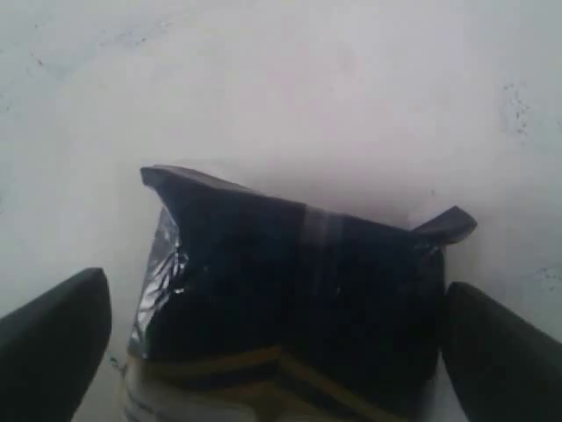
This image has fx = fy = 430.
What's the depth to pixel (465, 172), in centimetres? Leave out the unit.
13.1
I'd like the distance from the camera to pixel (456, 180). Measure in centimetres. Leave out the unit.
13.1
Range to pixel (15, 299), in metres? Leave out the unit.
0.144
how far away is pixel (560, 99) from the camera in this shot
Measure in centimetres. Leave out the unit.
13.0
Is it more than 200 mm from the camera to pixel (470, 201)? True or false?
false
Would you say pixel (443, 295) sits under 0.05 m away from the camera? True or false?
false
